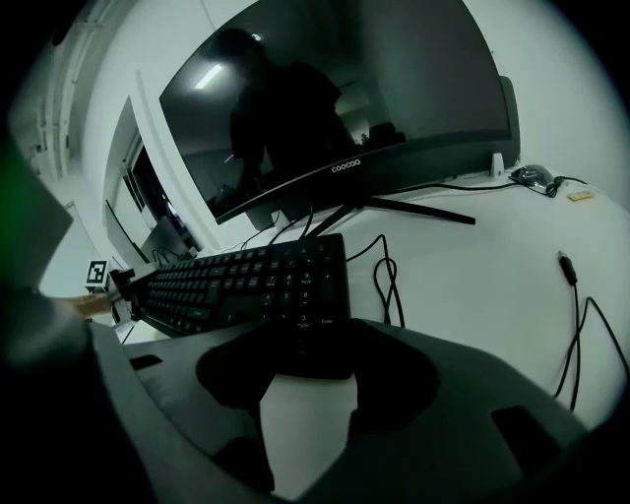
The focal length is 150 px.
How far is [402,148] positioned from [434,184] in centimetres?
12.8

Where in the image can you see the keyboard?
(296, 296)

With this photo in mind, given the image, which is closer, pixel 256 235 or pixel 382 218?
pixel 382 218

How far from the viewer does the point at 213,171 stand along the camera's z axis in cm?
24.5

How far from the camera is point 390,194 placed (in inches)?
11.85

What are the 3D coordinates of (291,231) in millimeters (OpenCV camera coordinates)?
(-60, -41, 372)

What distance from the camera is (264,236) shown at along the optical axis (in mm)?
435

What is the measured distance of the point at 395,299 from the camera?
14.0 cm

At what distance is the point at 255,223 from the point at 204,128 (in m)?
0.275

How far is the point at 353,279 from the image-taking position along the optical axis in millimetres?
186

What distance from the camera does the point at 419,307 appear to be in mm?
121

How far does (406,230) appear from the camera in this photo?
0.688 feet

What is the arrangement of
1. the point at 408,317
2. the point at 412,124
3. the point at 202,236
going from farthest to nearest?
the point at 202,236, the point at 412,124, the point at 408,317

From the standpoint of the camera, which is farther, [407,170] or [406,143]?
[407,170]

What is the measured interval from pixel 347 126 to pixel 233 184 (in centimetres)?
22.5

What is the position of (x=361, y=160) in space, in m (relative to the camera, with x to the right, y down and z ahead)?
(0.068, -0.129, 0.198)

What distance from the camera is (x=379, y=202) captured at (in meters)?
0.267

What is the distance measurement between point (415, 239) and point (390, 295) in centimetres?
9.9
